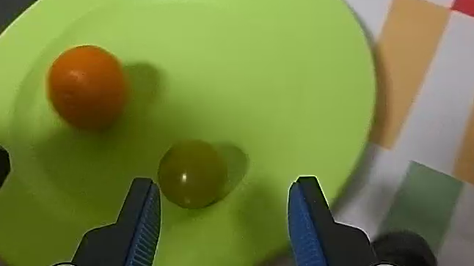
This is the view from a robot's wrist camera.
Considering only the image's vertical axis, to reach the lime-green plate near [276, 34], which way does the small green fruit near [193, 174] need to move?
Up.
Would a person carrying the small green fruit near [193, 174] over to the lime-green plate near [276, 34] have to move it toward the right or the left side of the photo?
Right.
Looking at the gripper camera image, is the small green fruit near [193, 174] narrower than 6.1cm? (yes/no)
Yes.
